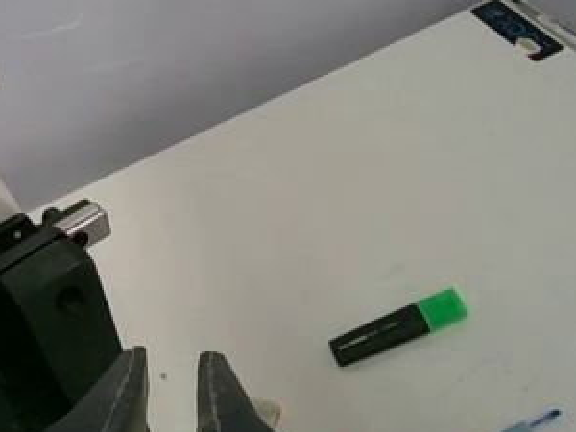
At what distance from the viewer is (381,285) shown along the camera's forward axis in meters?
0.624

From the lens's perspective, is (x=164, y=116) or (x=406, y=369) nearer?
(x=406, y=369)

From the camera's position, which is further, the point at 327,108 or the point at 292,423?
the point at 327,108

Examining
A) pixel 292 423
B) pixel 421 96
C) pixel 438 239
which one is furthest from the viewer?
pixel 421 96

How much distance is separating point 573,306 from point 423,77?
0.296 metres

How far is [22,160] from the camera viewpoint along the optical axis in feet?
2.487

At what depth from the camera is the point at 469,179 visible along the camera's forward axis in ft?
2.249

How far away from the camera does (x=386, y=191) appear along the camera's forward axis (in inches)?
27.20

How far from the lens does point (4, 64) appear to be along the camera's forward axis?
0.685 metres

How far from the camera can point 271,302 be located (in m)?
0.628

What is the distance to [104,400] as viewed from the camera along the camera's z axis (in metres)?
0.110

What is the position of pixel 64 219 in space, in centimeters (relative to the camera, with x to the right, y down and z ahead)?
(-6.2, 0.1, 20.4)

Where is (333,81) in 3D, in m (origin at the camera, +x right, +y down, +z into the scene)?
(0.044, -0.137, 0.803)

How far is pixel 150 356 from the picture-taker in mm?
609

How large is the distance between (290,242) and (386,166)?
0.119 metres

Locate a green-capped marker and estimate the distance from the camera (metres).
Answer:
(400, 327), 0.578 metres

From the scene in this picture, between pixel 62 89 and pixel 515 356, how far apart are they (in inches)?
18.83

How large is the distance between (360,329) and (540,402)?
13.7 centimetres
